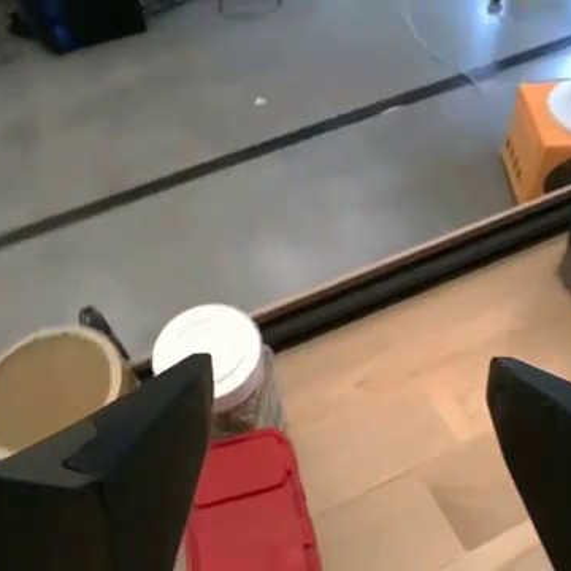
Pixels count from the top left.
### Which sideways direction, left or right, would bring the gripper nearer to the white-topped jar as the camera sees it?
Left.

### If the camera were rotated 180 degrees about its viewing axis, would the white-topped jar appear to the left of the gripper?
No.

